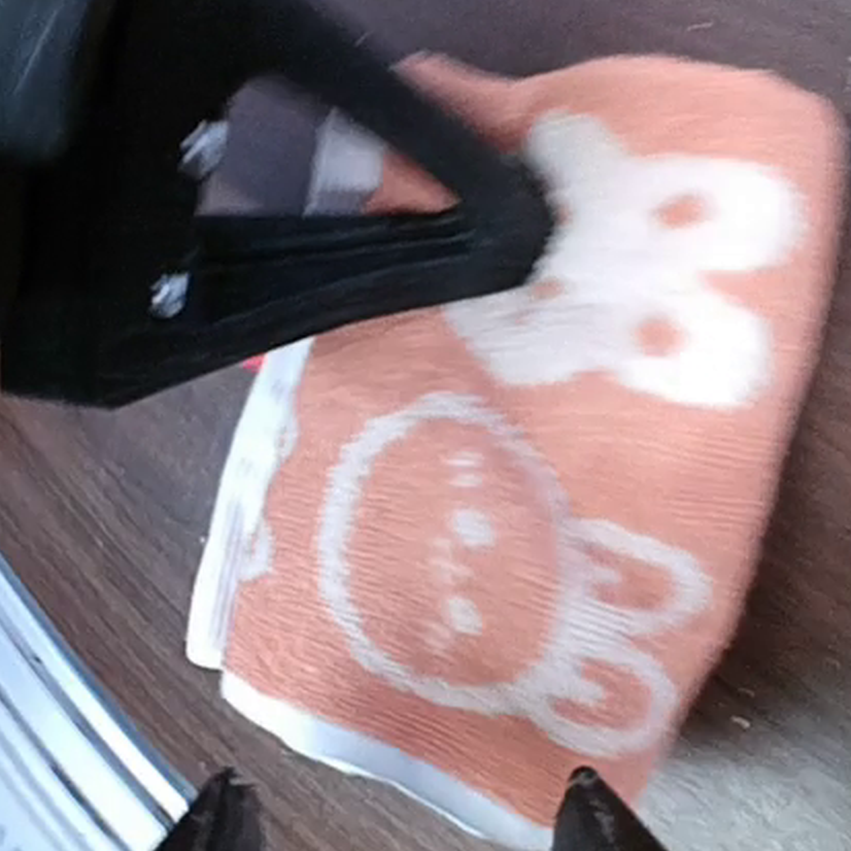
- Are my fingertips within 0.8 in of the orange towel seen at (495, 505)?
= No
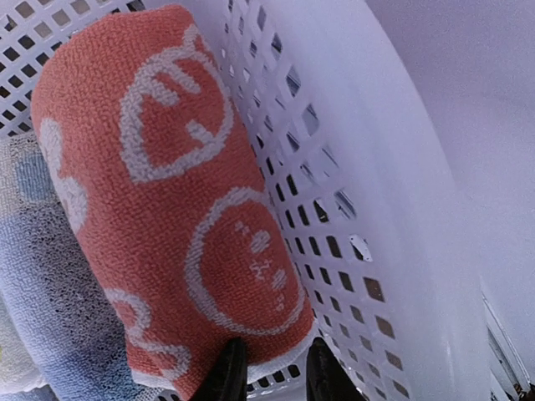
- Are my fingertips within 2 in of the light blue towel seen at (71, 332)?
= No
